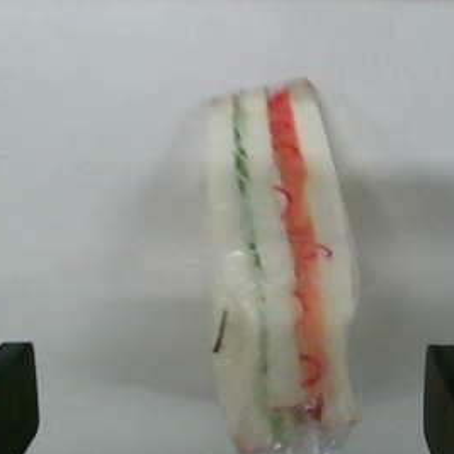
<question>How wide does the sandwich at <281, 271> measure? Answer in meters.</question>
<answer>0.055</answer>
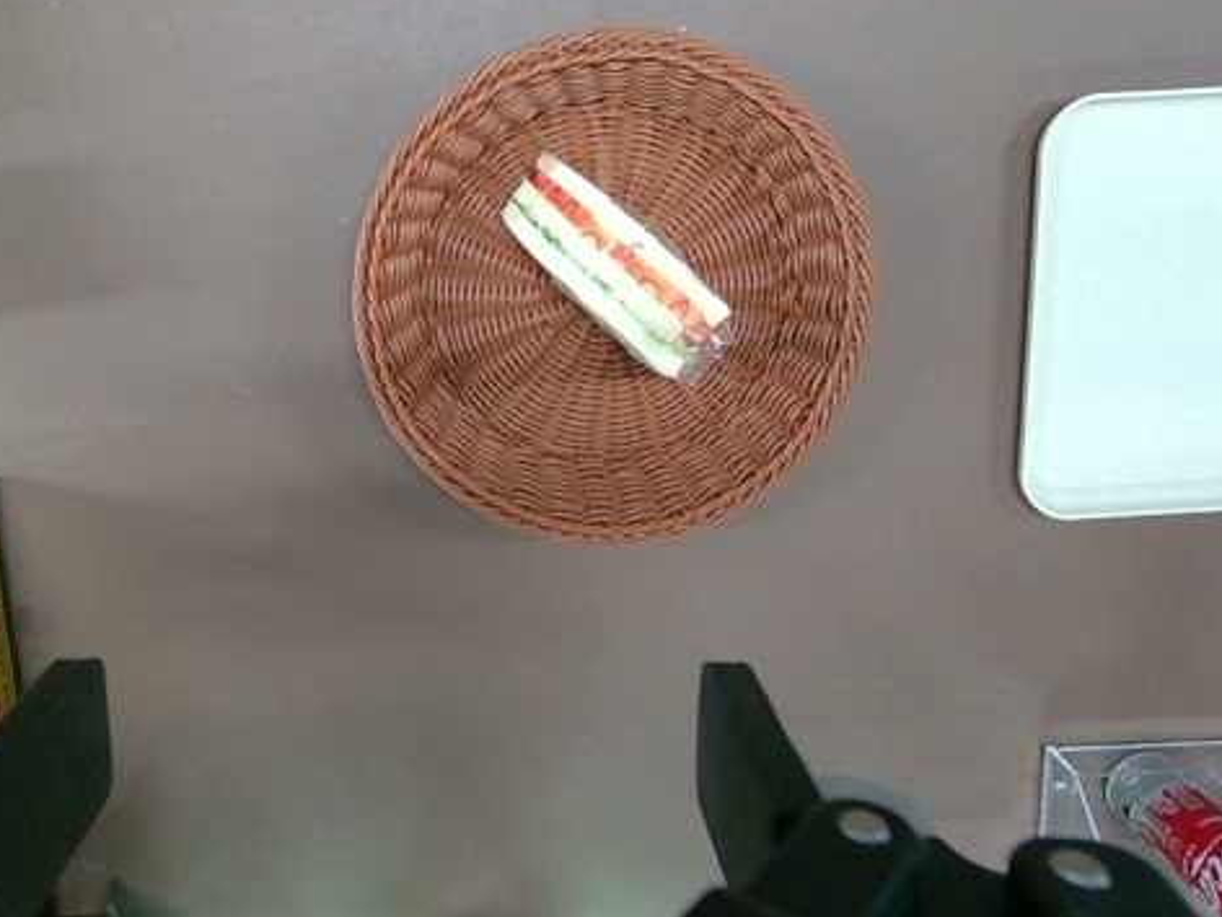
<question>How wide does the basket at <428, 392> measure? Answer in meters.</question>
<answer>0.290</answer>
